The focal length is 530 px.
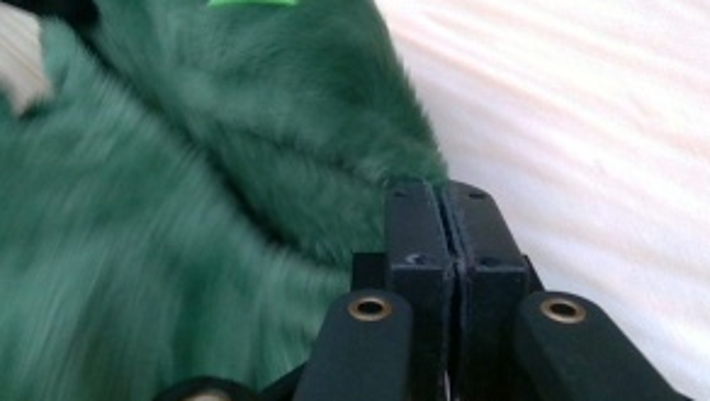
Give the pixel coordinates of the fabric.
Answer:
(168, 195)

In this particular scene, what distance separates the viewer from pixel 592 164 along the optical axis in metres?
0.181

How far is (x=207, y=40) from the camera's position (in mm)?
112

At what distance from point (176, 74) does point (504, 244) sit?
0.280 ft

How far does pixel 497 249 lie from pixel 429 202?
0.065 feet

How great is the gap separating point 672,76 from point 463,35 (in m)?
0.085

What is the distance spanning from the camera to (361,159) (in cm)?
11.2

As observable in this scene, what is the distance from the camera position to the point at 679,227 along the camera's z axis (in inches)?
6.42

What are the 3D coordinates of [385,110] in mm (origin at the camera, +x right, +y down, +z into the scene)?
(7, -20, 118)

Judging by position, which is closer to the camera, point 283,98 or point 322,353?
point 322,353

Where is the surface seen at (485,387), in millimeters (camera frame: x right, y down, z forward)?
(19, 27, 77)

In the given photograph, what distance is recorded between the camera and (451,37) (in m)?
0.227

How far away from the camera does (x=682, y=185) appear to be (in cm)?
17.1

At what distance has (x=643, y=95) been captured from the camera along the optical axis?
7.64 inches

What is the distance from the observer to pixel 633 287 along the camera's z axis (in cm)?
15.5

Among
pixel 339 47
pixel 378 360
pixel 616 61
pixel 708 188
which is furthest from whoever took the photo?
pixel 616 61

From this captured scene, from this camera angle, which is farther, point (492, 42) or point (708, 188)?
point (492, 42)
